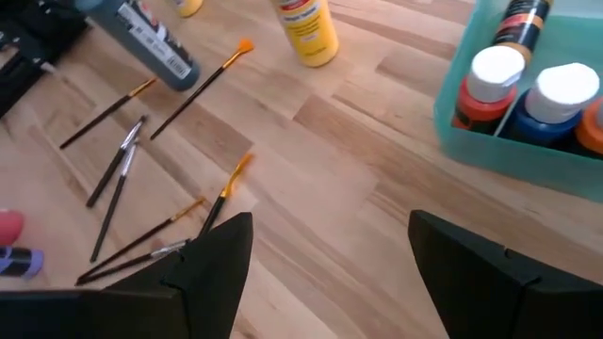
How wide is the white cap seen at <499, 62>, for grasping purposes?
1.0 in
